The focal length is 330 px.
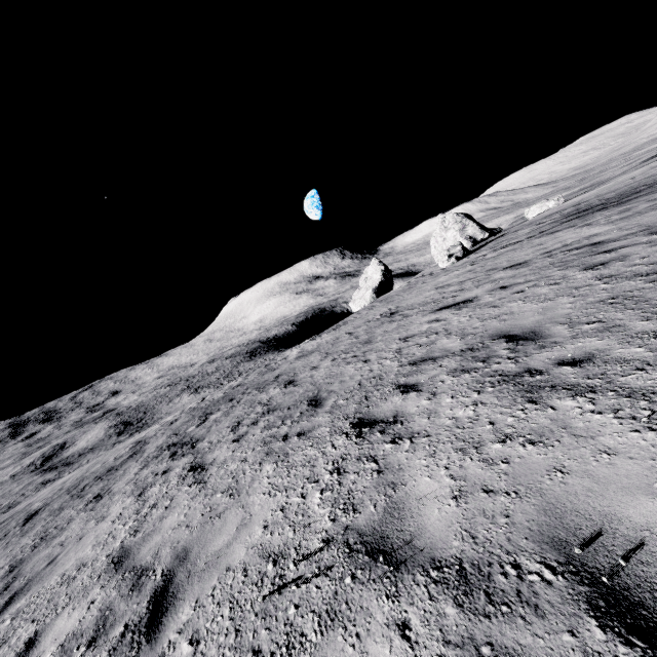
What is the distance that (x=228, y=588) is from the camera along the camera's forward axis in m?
3.21

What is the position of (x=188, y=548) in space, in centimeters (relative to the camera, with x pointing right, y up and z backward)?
(-177, -279, -416)

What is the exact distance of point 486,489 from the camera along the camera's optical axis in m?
2.84

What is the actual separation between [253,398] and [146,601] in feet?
24.2

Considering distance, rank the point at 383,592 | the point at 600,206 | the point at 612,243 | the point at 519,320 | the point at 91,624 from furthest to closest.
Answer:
the point at 600,206 → the point at 612,243 → the point at 519,320 → the point at 91,624 → the point at 383,592

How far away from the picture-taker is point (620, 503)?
7.25 feet

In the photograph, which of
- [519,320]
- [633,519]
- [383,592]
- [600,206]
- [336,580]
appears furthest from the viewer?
[600,206]

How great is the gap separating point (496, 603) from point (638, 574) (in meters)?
0.79

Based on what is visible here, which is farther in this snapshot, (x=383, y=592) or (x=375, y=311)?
(x=375, y=311)

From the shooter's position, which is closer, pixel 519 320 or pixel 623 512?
pixel 623 512

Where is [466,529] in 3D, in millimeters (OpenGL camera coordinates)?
(1084, -1576, -2580)

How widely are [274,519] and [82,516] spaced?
673 centimetres

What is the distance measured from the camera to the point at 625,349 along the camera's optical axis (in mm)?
3660

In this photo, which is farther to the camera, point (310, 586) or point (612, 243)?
point (612, 243)

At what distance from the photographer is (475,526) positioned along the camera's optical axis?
2.57 meters

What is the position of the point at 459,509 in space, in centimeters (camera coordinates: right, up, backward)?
(111, -153, -278)

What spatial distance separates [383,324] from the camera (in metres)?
12.6

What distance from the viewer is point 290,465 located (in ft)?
16.1

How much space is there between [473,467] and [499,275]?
352 inches

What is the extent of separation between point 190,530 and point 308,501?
195 centimetres

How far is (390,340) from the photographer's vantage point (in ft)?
30.5

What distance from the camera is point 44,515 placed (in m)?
9.61

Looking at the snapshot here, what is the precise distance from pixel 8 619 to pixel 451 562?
6501mm
